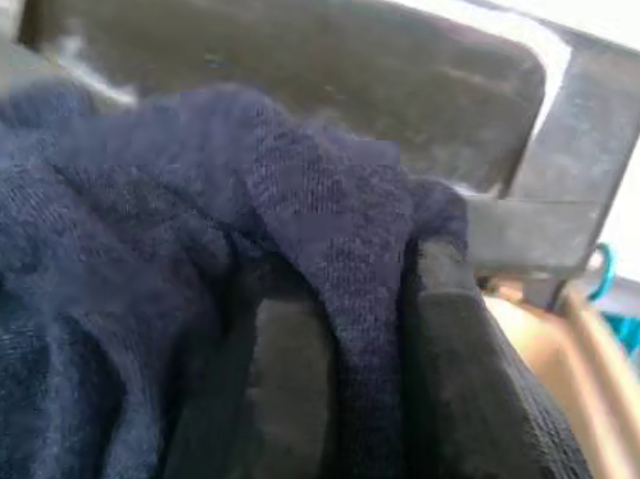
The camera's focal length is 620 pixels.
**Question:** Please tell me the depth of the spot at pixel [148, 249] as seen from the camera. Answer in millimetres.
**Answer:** 84mm.

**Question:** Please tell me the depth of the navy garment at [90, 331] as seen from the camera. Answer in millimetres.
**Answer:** 72mm.

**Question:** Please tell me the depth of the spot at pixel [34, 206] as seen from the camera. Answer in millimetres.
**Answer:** 77mm.

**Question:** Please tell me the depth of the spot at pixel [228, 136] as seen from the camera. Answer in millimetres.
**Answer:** 86mm.

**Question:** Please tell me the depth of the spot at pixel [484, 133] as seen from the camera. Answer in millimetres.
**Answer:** 367mm.

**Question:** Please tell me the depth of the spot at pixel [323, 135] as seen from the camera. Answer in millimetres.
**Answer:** 84mm.

